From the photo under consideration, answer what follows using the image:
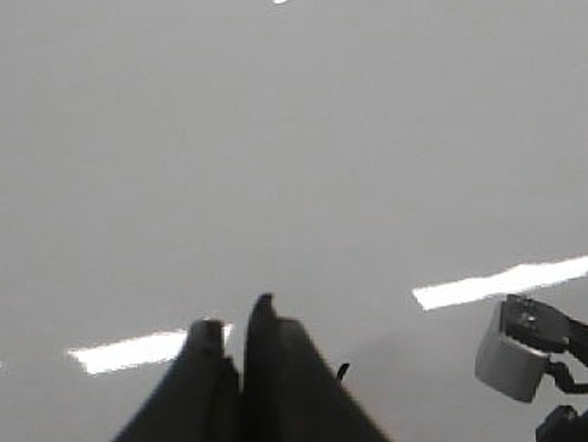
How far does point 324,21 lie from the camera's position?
50.0 centimetres

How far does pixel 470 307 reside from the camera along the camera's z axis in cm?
49.7

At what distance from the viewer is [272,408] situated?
10.0 centimetres

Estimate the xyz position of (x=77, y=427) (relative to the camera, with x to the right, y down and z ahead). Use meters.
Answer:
(-0.101, 0.096, 0.398)

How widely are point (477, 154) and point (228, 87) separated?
0.161m

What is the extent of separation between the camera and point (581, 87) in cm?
56.8

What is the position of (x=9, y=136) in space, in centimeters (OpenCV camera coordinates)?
(-14.0, -4.2, 41.4)

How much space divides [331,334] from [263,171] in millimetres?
95

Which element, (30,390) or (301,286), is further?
(301,286)

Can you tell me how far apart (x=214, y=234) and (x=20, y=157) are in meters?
0.106

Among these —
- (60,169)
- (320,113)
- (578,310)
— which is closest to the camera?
(60,169)

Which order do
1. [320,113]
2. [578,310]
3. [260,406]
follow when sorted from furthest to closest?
[578,310], [320,113], [260,406]

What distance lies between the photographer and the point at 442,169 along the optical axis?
20.16 inches

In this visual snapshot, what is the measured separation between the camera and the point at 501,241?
1.696 ft

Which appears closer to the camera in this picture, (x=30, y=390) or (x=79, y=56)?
(x=30, y=390)

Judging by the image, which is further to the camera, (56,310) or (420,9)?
(420,9)

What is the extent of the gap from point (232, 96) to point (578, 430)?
9.41 inches

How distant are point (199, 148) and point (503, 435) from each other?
231 millimetres

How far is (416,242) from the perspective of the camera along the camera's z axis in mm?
494

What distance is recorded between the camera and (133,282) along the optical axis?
16.68 inches

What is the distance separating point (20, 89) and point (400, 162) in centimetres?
21.8

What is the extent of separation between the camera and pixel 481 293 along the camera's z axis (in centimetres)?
50.2

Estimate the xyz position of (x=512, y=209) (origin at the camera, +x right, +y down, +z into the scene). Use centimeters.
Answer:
(13.2, -0.7, 52.5)
